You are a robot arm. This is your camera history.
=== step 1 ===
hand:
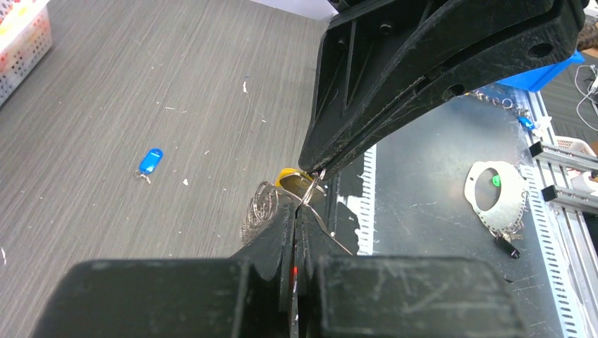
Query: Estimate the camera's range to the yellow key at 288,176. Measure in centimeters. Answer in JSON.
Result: {"value_cm": 16.0}
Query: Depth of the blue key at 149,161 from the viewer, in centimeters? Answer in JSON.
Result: {"value_cm": 48.9}
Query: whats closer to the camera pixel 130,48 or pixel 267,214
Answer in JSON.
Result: {"value": "pixel 267,214"}
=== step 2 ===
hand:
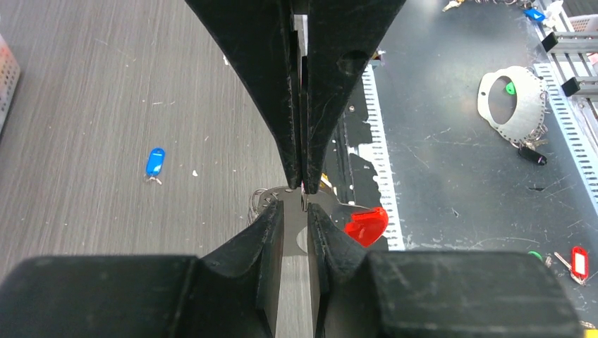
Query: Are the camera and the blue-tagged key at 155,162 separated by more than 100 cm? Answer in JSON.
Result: {"value": false}
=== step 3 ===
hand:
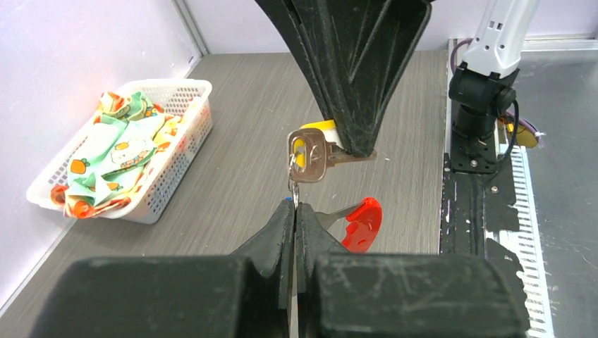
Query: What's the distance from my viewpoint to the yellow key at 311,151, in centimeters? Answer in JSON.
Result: {"value_cm": 14.0}
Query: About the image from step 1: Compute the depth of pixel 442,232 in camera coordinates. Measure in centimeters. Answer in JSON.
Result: {"value_cm": 54.1}
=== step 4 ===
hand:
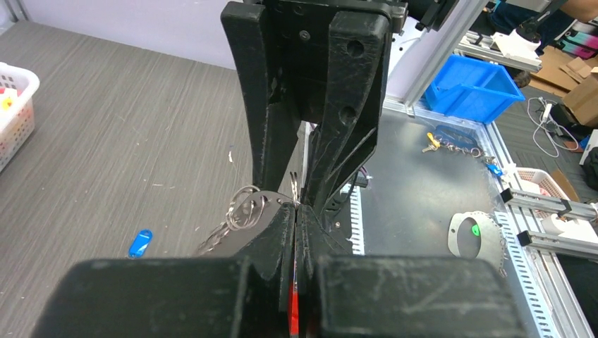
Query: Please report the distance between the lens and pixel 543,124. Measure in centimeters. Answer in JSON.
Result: {"value_cm": 261.7}
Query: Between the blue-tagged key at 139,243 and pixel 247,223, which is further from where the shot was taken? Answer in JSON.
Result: {"value": "blue-tagged key at 139,243"}
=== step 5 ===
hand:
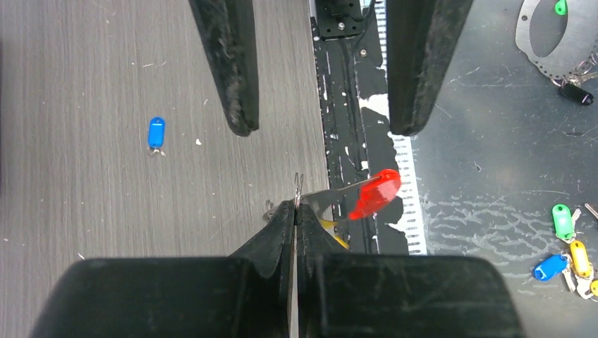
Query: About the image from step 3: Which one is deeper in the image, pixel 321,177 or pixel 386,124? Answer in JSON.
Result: {"value": "pixel 386,124"}
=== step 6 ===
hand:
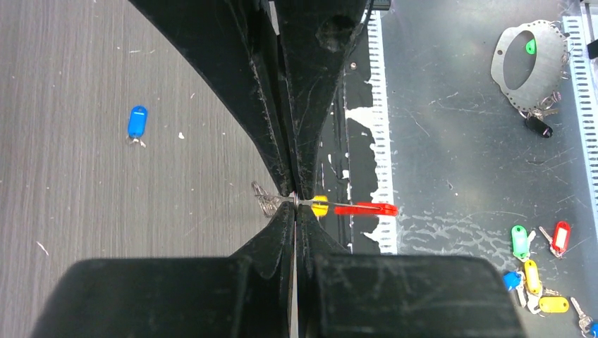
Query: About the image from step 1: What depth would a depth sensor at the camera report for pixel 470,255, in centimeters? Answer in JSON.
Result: {"value_cm": 53.1}
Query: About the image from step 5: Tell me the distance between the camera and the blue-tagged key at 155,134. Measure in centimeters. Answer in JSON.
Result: {"value_cm": 46.5}
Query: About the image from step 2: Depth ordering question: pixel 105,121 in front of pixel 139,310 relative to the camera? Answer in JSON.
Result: {"value": false}
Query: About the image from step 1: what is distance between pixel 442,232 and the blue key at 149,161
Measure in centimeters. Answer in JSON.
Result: {"value_cm": 51.5}
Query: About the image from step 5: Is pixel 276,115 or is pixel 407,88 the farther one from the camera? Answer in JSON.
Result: {"value": "pixel 276,115"}
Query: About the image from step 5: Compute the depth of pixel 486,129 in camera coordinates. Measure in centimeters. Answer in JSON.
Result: {"value_cm": 45.5}
